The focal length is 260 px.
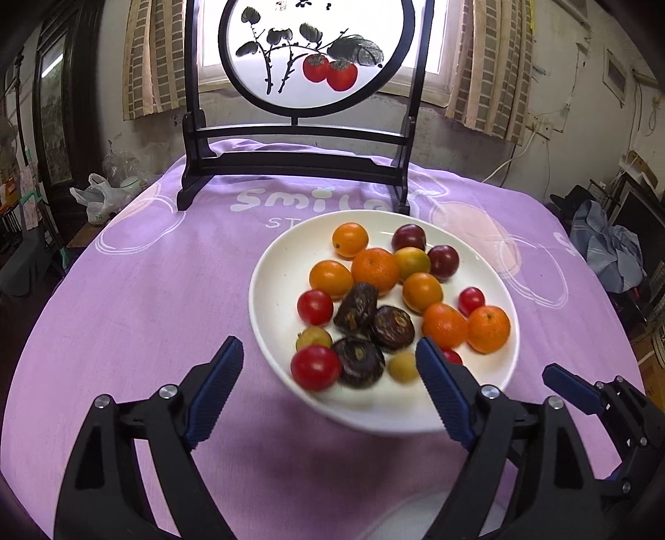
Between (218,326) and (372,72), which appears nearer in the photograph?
(218,326)

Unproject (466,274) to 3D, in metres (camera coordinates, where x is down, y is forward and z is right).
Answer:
(0.001, 0.267, 0.160)

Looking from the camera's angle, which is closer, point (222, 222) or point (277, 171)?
point (222, 222)

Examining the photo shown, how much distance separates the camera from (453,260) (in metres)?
0.247

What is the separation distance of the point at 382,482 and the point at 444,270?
0.681 feet

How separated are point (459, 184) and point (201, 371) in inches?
20.75

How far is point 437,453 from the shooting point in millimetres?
145

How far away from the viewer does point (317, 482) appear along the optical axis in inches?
5.13

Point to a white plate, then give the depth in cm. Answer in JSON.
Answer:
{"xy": [266, 290], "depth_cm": 21.9}

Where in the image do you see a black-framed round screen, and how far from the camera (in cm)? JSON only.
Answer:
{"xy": [299, 54], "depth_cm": 25.1}

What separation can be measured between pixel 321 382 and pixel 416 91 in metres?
0.368

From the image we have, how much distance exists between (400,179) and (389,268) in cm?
19.4

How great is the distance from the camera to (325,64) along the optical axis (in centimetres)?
25.2

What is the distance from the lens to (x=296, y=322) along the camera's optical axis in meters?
0.216

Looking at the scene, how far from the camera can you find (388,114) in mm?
822

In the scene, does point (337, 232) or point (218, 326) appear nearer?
point (218, 326)

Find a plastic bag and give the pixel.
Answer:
[100,195]

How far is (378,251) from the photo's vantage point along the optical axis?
23.2cm

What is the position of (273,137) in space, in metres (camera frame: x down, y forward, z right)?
(-0.549, 0.913, -0.223)

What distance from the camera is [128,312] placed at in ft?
0.659
